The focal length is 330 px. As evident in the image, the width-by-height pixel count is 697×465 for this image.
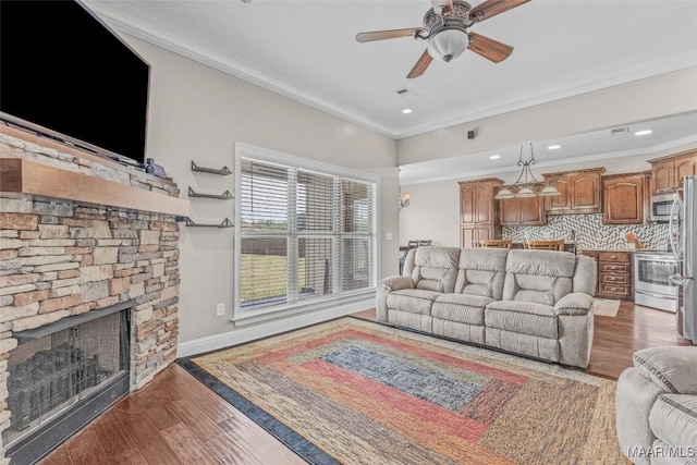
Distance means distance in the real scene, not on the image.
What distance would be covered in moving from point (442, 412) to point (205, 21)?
3587 millimetres

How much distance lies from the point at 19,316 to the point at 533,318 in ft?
11.9

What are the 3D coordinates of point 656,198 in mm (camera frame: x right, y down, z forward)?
(5218, -573, 5562)

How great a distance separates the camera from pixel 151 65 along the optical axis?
2867mm

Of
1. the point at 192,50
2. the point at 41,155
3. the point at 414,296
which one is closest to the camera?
the point at 41,155

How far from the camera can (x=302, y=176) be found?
422 centimetres

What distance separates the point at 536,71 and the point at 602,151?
3857 mm

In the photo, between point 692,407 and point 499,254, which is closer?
point 692,407

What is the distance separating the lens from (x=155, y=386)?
248 centimetres

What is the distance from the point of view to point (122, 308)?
7.43ft

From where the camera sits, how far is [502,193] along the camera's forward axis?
18.7 feet

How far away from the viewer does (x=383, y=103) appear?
14.9 feet

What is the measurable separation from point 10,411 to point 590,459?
2901 mm

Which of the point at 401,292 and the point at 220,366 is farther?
the point at 401,292

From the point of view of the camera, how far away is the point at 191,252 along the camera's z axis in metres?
3.13

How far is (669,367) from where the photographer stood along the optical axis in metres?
1.46

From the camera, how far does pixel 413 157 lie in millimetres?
5449

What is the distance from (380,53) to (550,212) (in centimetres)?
555

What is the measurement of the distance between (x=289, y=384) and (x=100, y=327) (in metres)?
1.36

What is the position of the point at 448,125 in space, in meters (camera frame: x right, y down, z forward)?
(1.51, -1.61, 4.96)

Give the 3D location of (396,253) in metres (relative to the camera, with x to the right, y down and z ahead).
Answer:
(0.84, 0.36, 5.68)

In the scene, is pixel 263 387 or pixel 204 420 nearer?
pixel 204 420

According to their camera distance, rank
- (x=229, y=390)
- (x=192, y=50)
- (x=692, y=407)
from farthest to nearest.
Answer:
(x=192, y=50) → (x=229, y=390) → (x=692, y=407)
